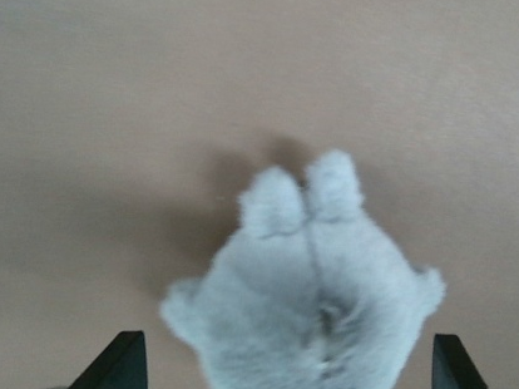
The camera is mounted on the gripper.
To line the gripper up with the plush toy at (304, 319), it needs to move 5 millimetres right.
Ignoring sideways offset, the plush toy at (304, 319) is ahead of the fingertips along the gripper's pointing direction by 9 millimetres.
